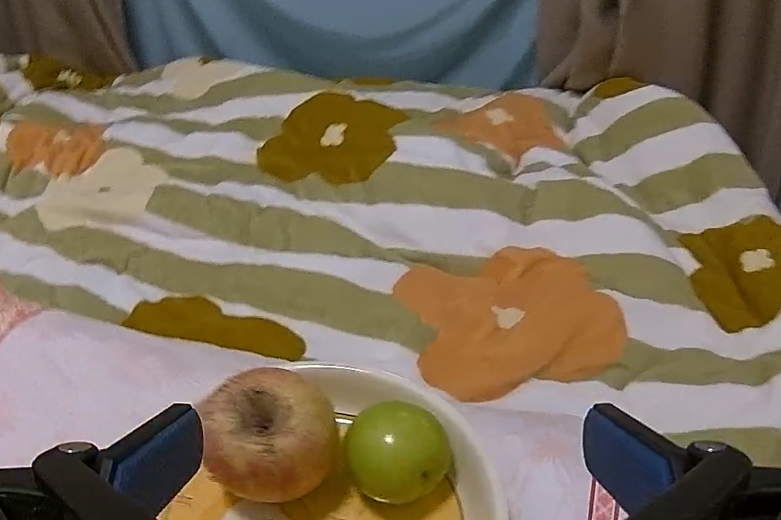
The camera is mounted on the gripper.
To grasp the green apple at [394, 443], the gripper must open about 5 cm.
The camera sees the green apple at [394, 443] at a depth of 29 cm.
